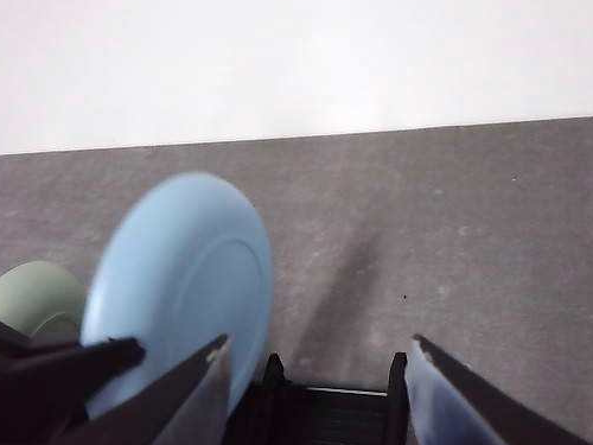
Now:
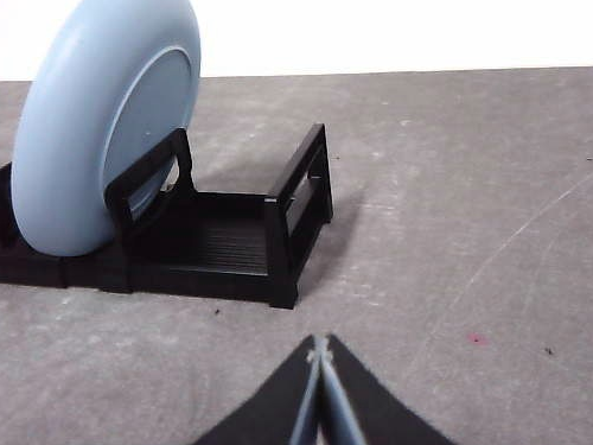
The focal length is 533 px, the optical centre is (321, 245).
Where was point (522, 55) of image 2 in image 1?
[575, 103]
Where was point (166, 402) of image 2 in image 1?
out of view
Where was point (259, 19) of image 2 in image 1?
[294, 88]
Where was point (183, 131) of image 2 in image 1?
[275, 356]
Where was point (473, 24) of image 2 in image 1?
[522, 78]
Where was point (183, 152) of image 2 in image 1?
[277, 370]
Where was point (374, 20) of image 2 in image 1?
[415, 81]
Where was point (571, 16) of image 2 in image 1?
out of view
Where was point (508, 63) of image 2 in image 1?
[560, 111]
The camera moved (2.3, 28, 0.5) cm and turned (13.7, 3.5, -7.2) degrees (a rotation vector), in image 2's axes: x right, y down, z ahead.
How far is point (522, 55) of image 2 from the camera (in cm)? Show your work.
In image 1: (575, 103)
Lens distortion: small
Without the rotation = (575, 103) rotated by (-13.7, -3.5, 7.2) degrees = (537, 264)
Disparity in y = 264 - 55 = 209 px
Pixels from centre = 264 - 245 = 19 px
Depth = (focal length * move down - pixels from centre * move ahead) / disparity = (533 * 28 - 19 * 0.5) / 209 = (14924 - 9.5) / 209 = 14914.5 / 209 = 71.4 cm
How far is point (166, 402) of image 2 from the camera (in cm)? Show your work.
In image 1: out of view, so can't triangulate
Estimated depth: about 28.4 cm
